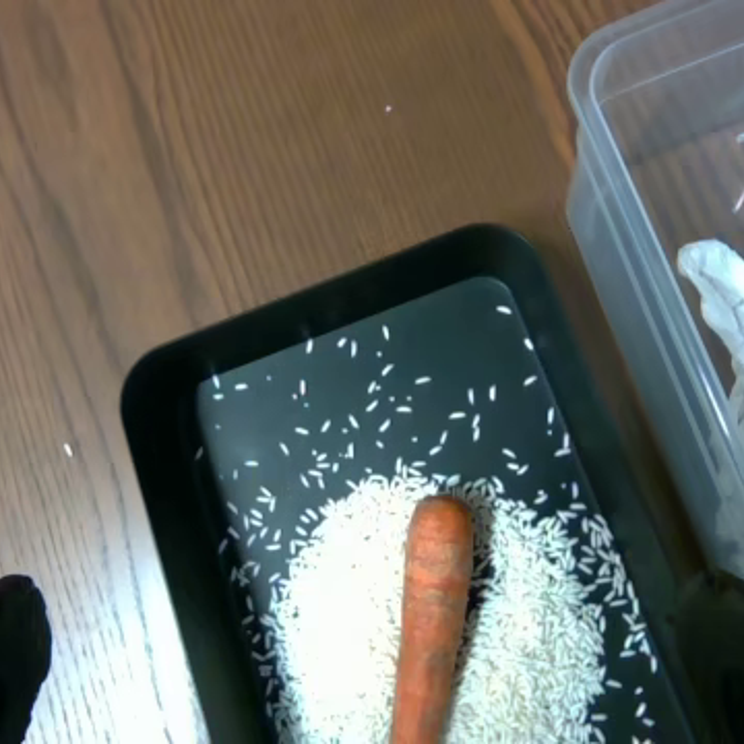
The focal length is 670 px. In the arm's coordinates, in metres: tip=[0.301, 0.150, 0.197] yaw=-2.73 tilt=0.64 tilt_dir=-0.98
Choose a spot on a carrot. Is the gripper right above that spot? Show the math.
Carrot: pixel (441, 546)
Spot straight below the gripper: (410, 532)
Error right in the image ≈ 0.013 m
Error up in the image ≈ -0.005 m
Image right, in the arm's axes = (cos(yaw), sin(yaw)) = (cos(-2.73), sin(-2.73)) = (-0.916, -0.400)
Image up, in the arm's axes = (-sin(yaw), cos(yaw)) = (0.400, -0.916)
Move = error right × image right + error up × image up = 0.013 × (-0.916, -0.400) + (-0.005) × (0.400, -0.916) = (-0.014, -0.001) m
Target = tip + move = (0.301, 0.150) + (-0.014, -0.001) = (0.287, 0.149) m
Length of the move = √((-0.014)² + (-0.001)²) = 0.014 m
Lined up (within 0.02 m)? 0.014 < 0.02, so yes
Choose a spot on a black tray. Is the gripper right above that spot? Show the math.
Black tray: pixel (207, 426)
Spot straight below the gripper: (410, 532)
Error right in the image ≈ -0.097 m
Error up in the image ≈ 0.046 m
Image right, in the arm's axes = (cos(yaw), sin(yaw)) = (cos(-2.73), sin(-2.73)) = (-0.916, -0.400)
Image up, in the arm's axes = (-sin(yaw), cos(yaw)) = (0.400, -0.916)
Move = error right × image right + error up × image up = -0.097 × (-0.916, -0.400) + 0.046 × (0.400, -0.916) = (0.107, -0.003) m
Target = tip + move = (0.301, 0.150) + (0.107, -0.003) = (0.408, 0.147) m
Length of the move = √(0.107² + (-0.003)²) = 0.107 m
Lined up (within 0.02 m)? 0.107 ≥ 0.02, so no
